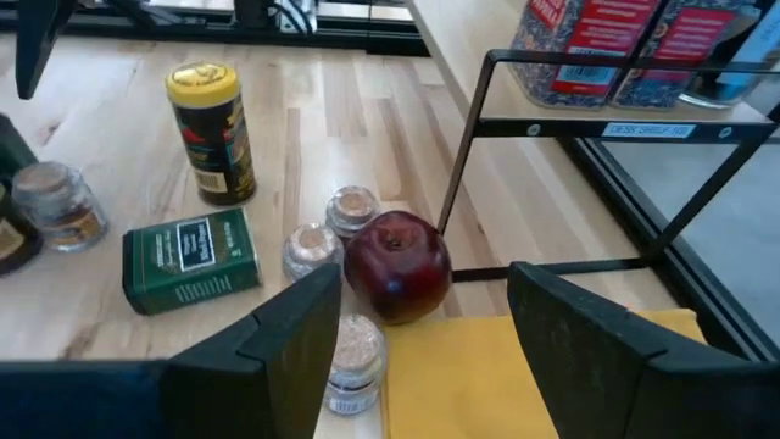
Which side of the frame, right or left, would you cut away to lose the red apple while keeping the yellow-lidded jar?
right
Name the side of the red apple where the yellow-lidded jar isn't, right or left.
right
